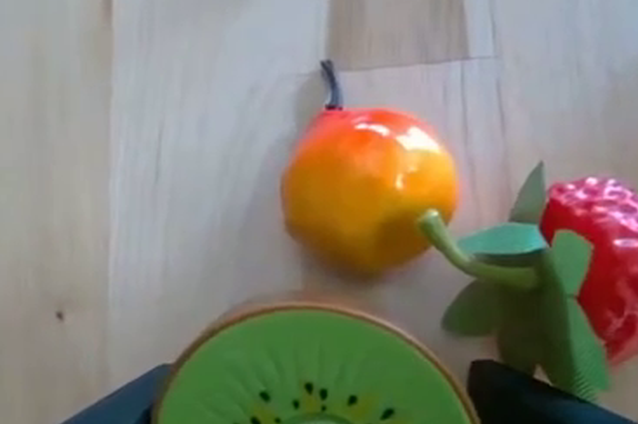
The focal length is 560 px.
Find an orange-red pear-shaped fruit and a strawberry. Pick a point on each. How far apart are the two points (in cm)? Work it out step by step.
Orange-red pear-shaped fruit: at (371, 185), depth ≈ 9.5 cm
Strawberry: at (616, 270), depth ≈ 8.5 cm
Offset in the image plane ≈ 3.8 cm
Depth offset = 9.5 - 8.5 = 1.0 cm
Total distance = √(offset in the image plane² + depth offset²) = √(3.8² + 1.0²) = 3.9 cm
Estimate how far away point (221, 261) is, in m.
0.12
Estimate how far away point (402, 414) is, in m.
0.08
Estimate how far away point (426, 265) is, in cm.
11.5
